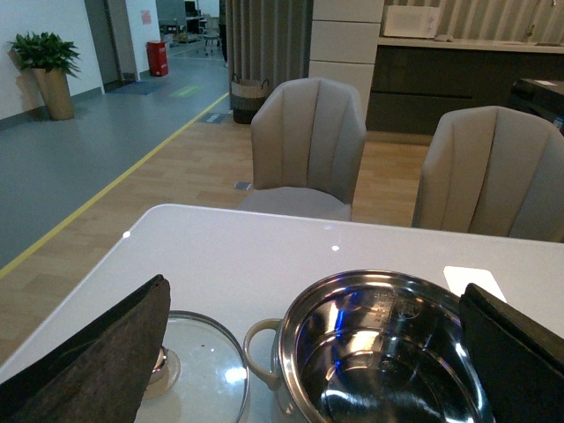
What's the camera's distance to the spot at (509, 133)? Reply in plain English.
109.8 cm from the camera.
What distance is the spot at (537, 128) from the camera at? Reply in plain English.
Around 106.8 cm.
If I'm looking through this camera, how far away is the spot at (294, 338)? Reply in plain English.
Around 36.4 cm.
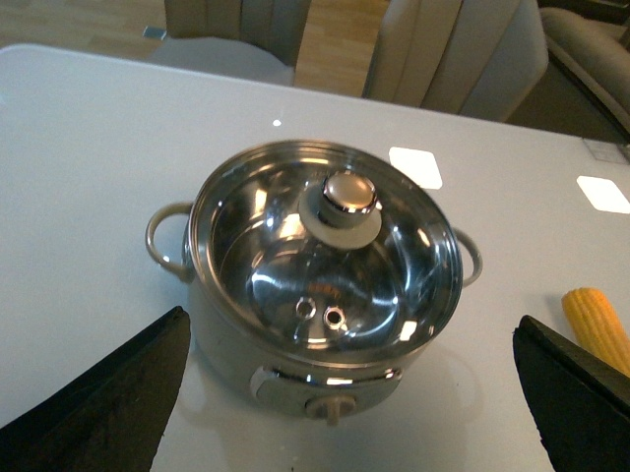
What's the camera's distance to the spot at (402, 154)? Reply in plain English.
67.1 cm from the camera.
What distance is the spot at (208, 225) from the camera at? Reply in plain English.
Around 32.9 cm.
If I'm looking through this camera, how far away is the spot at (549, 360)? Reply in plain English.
Around 8.6 cm.
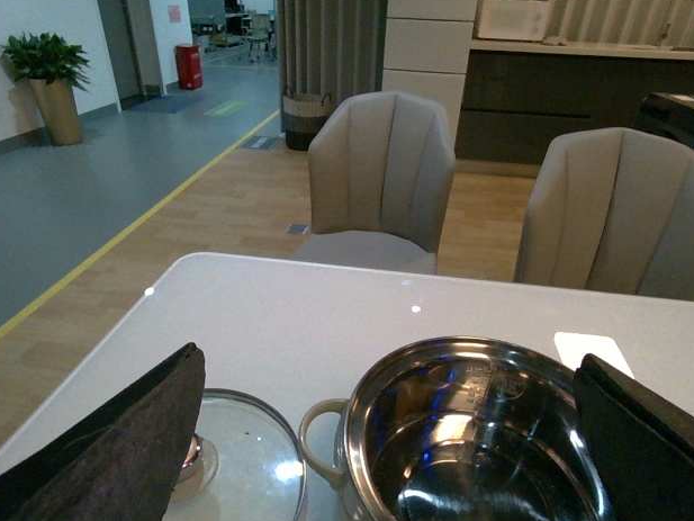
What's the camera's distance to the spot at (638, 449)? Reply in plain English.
8.0 cm from the camera.
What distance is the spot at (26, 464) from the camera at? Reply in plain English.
Around 6.3 cm.
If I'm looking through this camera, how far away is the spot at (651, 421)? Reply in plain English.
Around 7.7 cm.
